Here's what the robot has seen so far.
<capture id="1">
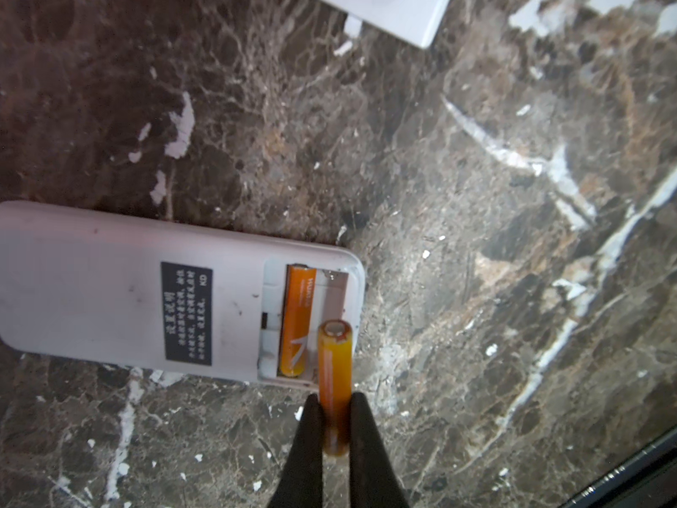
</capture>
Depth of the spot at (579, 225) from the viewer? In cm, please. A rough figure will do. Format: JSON {"result_cm": 11}
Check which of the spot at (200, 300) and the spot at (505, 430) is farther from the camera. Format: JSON {"result": "spot at (505, 430)"}
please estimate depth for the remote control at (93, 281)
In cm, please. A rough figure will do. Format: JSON {"result_cm": 10}
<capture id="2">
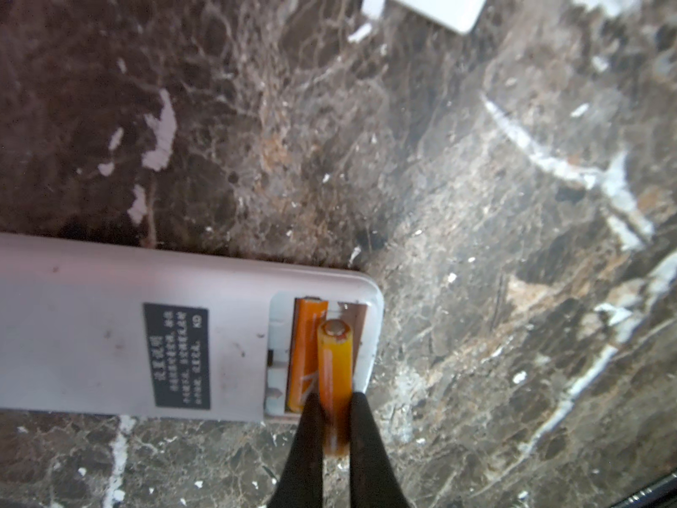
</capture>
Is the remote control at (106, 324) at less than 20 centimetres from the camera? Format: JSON {"result": true}
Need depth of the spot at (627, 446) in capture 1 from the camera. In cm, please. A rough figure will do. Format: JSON {"result_cm": 14}
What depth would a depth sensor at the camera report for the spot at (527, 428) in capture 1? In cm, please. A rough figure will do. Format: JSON {"result_cm": 14}
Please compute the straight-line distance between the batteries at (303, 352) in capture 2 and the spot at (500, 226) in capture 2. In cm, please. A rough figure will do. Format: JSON {"result_cm": 7}
